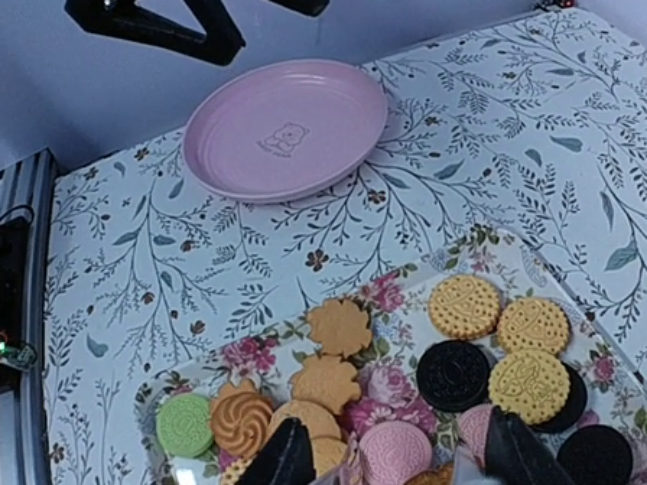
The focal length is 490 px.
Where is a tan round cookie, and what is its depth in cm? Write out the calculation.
Location: (464, 306)
Endpoints: (429, 307), (498, 307)
Span in the image = 498 − 429 = 69 px
Actual span ≈ 4.6 cm
Depth = focal length × actual span / span in the image = 490 × 4.6 / 69 = 32.7 cm
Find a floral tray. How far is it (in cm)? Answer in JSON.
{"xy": [493, 253], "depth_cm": 35.5}
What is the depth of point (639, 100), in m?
0.47
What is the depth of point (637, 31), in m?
0.57
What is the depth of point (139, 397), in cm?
27.8
